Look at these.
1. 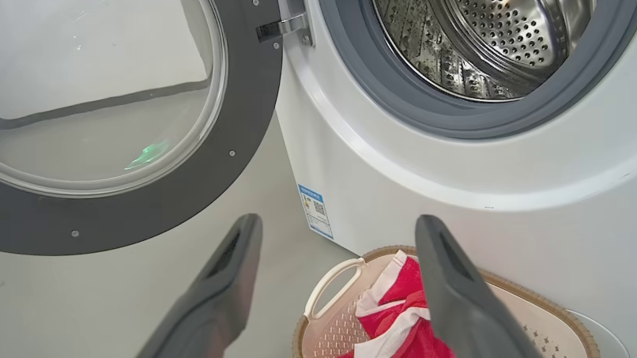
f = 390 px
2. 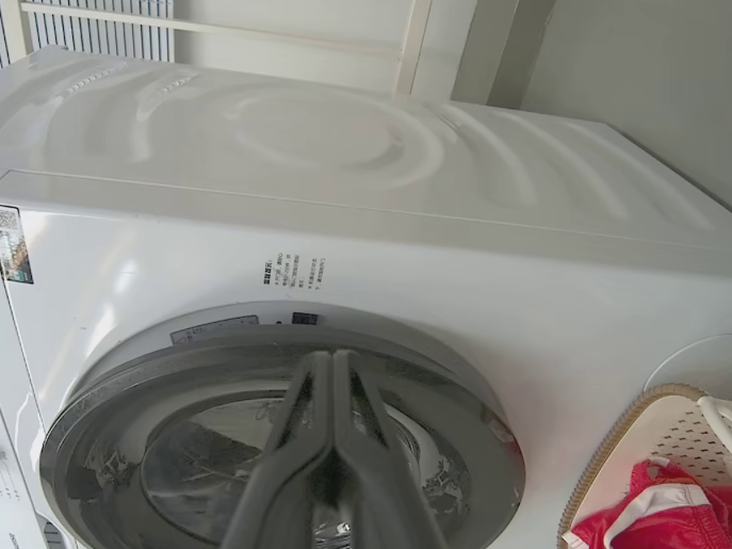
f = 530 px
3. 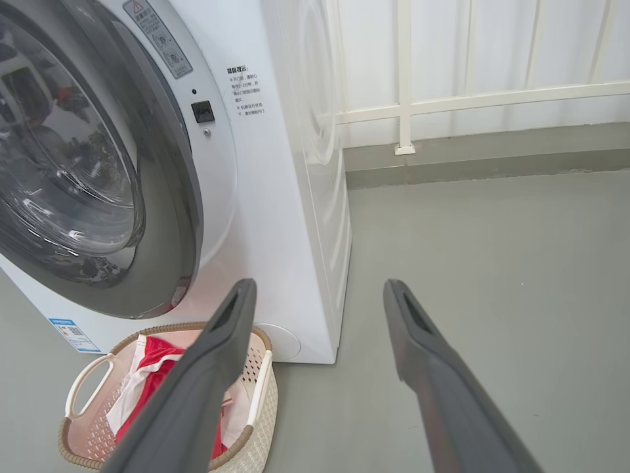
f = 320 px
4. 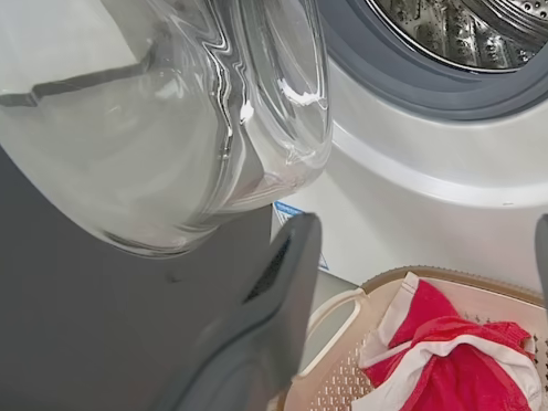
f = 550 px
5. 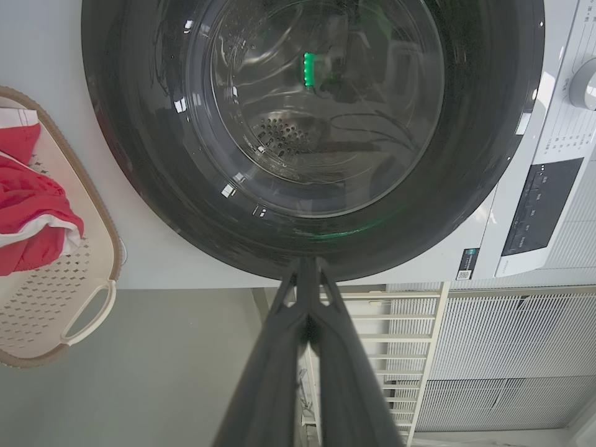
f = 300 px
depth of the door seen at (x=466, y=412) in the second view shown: 44.9 cm
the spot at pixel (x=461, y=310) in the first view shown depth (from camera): 7.5 cm
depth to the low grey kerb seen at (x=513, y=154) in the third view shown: 110.0 cm
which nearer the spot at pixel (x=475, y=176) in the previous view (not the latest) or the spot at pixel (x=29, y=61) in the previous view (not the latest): The spot at pixel (x=29, y=61) in the previous view (not the latest)
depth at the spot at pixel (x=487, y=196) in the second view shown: 50.1 cm
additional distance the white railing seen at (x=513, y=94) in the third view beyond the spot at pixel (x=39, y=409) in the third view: 51.0 cm
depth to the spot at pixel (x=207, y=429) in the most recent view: 109.2 cm
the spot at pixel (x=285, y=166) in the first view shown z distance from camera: 107.0 cm
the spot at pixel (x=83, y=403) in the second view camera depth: 39.5 cm
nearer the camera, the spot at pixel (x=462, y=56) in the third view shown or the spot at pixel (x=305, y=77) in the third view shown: The spot at pixel (x=305, y=77) in the third view shown
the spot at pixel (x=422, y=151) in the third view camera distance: 124.6 cm
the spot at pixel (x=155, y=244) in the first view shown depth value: 89.5 cm
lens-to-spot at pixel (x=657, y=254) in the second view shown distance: 45.7 cm
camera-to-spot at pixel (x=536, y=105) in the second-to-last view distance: 39.0 cm
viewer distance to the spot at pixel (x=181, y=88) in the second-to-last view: 27.5 cm
